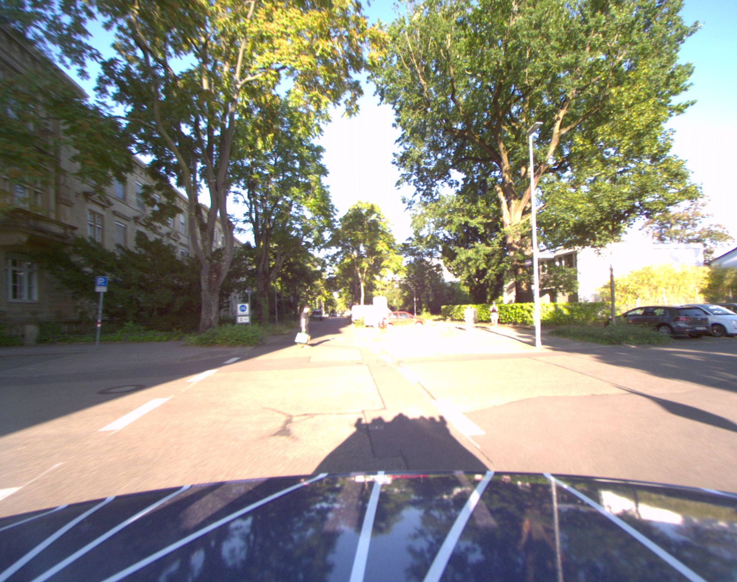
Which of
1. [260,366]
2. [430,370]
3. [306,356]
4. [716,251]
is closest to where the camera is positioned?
[430,370]

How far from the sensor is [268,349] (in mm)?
15759

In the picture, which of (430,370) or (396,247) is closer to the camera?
(430,370)

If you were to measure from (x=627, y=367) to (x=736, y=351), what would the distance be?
20.2 feet

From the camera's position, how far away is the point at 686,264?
2020cm

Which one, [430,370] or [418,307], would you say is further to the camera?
[418,307]

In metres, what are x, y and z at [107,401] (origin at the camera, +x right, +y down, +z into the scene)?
(-5.21, 2.22, 6.57)

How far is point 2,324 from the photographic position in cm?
1710

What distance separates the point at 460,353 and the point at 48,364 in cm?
1524

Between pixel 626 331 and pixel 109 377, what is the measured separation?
18.7 metres

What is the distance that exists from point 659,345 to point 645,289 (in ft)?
32.8

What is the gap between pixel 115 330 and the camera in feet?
59.5

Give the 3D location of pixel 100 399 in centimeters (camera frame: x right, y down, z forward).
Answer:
(-541, 222, 666)

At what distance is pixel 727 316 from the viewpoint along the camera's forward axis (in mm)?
13933

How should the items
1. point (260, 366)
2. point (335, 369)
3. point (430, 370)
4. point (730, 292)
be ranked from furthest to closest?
point (730, 292)
point (260, 366)
point (335, 369)
point (430, 370)

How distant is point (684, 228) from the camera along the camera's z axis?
45.2 m

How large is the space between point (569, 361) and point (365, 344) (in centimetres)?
997

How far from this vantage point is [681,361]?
29.5 ft

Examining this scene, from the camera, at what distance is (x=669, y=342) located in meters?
12.3

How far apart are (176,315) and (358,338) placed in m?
11.2

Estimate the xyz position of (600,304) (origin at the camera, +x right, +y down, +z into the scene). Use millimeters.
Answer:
(14277, 858, 19235)

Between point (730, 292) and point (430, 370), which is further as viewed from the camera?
point (730, 292)

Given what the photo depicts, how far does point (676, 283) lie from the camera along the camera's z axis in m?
19.6
